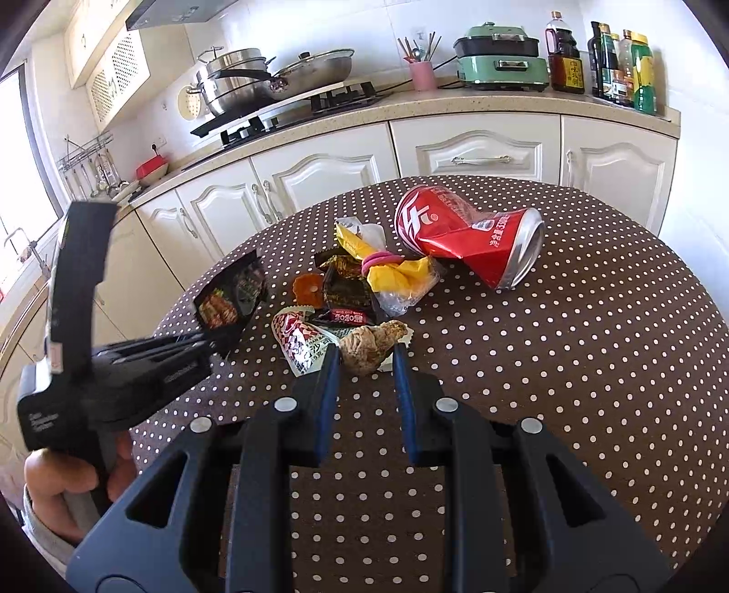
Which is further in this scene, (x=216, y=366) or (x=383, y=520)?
(x=216, y=366)

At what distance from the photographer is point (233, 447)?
6.1 centimetres

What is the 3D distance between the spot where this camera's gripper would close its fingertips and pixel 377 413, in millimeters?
36

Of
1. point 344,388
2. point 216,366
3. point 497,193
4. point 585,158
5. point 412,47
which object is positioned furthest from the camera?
point 412,47

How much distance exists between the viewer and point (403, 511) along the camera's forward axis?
3.76 inches

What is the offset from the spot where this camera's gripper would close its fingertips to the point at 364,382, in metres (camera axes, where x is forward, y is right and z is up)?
(0.028, -0.002, -0.022)

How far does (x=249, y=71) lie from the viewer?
1.834ft

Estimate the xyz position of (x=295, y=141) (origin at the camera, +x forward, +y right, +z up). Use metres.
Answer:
(0.638, -0.180, 0.357)

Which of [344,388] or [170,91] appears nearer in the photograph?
[344,388]

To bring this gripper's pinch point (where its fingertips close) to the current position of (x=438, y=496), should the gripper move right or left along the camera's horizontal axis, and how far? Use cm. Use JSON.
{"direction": "right", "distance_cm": 3.2}

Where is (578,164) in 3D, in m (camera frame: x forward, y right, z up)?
(0.484, 0.501, 0.277)

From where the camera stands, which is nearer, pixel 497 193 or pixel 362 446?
pixel 362 446

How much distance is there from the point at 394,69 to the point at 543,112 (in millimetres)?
682

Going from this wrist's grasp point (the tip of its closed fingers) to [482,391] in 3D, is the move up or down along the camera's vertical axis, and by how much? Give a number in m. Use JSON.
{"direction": "down", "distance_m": 0.022}

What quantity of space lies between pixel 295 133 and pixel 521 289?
644 millimetres

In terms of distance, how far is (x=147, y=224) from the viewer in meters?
1.013

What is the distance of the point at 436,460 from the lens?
6.3cm

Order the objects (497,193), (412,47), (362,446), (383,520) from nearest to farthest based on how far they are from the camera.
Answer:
(383,520), (362,446), (497,193), (412,47)

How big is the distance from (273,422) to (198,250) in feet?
3.938

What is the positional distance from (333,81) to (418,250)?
2.689 feet

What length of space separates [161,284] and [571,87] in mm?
1857

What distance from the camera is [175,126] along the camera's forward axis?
1.222 metres

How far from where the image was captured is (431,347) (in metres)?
0.166

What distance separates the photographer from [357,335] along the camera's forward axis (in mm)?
120

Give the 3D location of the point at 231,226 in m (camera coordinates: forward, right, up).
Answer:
(0.896, -0.473, 0.192)

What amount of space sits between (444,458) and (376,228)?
0.596ft

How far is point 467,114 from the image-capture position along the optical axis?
1.646 ft
